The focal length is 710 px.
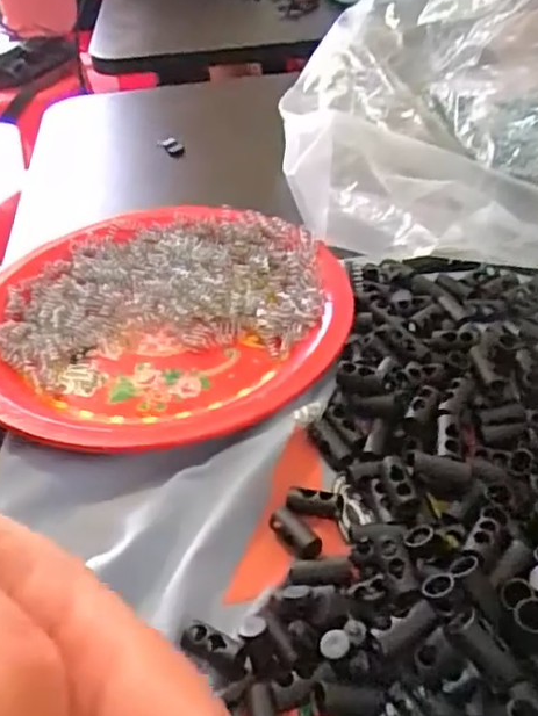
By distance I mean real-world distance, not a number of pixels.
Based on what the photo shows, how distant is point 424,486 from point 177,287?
0.502ft

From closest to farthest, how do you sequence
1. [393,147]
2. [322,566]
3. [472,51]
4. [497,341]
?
[322,566], [497,341], [472,51], [393,147]

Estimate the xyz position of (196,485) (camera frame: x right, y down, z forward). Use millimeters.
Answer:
(-25, 44, 242)

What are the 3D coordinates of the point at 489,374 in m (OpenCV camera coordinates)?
(0.083, 0.006, 0.268)

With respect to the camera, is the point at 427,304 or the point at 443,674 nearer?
the point at 443,674

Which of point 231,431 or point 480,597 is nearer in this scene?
point 480,597

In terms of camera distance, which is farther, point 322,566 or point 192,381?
point 192,381

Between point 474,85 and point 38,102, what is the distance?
1179 mm

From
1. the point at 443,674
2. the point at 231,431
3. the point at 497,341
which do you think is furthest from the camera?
the point at 497,341

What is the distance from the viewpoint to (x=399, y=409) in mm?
257

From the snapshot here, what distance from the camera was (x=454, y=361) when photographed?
270 millimetres

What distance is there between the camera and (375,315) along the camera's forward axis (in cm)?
30.2

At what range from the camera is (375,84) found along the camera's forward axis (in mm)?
453

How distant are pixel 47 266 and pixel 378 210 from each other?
0.559ft

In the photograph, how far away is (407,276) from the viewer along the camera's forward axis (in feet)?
1.069

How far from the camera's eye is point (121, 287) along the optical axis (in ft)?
1.089

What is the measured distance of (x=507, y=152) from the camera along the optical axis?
388mm

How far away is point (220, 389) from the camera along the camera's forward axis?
28.4 cm

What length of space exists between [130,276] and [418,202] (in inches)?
5.75

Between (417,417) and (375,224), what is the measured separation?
0.142 metres

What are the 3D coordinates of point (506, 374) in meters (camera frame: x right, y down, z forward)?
(0.089, 0.006, 0.269)

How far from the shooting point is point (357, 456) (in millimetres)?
250

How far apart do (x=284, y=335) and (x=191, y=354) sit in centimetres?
4.0
